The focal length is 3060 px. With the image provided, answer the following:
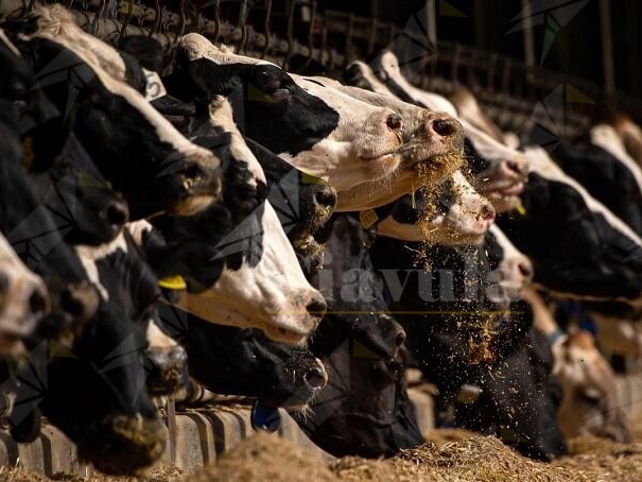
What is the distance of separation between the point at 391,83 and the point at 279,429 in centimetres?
141

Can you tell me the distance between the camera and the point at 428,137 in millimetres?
9321

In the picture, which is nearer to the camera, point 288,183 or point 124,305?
point 124,305

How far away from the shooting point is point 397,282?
11.3m

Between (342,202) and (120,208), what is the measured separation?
291 centimetres

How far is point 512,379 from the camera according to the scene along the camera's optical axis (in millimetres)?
11802

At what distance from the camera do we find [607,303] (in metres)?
13.9

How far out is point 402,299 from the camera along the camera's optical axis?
1137 cm

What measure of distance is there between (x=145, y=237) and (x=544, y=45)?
1402 cm

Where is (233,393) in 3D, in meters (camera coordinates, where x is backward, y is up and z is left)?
(-9.41, -0.47, 0.27)

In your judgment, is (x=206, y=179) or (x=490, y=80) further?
(x=490, y=80)

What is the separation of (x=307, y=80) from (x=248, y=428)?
6.29ft

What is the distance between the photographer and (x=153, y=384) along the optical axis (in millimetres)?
7298

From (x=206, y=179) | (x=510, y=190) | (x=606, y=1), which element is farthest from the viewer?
(x=606, y=1)

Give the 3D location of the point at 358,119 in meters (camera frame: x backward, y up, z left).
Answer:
(-9.38, 0.37, -0.11)

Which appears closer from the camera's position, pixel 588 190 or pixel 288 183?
pixel 288 183

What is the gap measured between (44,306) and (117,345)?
1.62m

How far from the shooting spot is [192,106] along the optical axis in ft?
27.0

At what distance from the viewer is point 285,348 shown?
9.31m

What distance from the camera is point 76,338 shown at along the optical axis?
23.1 feet

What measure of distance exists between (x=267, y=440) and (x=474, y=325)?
3478mm

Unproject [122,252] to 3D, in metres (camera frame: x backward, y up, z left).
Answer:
(-7.17, -0.03, 0.46)

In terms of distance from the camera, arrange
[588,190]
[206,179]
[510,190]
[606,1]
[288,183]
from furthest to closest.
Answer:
[606,1], [588,190], [510,190], [288,183], [206,179]
